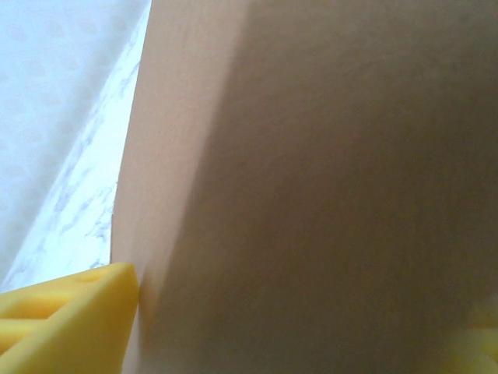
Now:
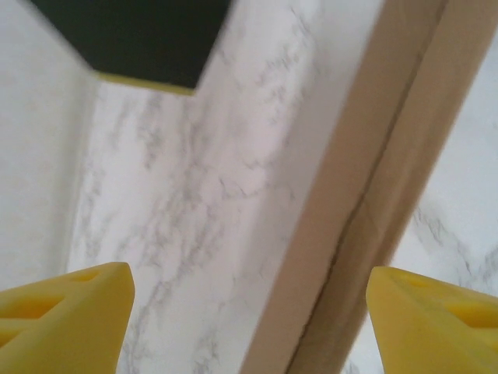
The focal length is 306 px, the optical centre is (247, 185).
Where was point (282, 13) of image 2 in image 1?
out of view
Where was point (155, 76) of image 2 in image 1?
moved
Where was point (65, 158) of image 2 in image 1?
[77, 100]
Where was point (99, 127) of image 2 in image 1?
[118, 73]
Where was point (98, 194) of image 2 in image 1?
[89, 143]
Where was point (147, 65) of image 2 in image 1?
moved
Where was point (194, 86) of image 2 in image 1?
moved
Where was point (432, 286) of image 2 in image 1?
on the gripper
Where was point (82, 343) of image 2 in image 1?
on the gripper
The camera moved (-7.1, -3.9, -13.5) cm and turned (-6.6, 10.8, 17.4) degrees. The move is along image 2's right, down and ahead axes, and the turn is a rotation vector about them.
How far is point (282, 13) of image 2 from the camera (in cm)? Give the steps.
Same point in image 1: out of view, so can't triangulate
Depth by eye ≈ 36.0 cm
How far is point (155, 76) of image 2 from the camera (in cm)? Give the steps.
Same point in image 1: it moved, so can't triangulate
Depth by eye ≈ 9.3 cm
